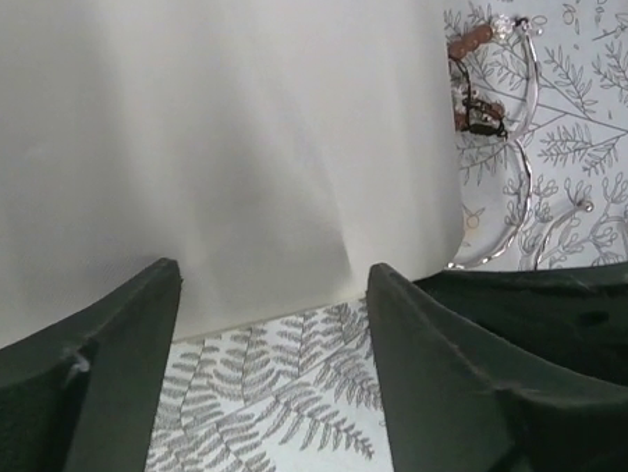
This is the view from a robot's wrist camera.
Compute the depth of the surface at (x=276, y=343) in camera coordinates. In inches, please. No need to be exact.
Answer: 9 in
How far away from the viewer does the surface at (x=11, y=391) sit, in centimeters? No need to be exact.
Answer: 6 cm
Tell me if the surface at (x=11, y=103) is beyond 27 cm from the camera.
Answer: nope
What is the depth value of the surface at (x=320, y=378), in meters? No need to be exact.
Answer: 0.23 m
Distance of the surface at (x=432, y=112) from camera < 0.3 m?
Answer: yep
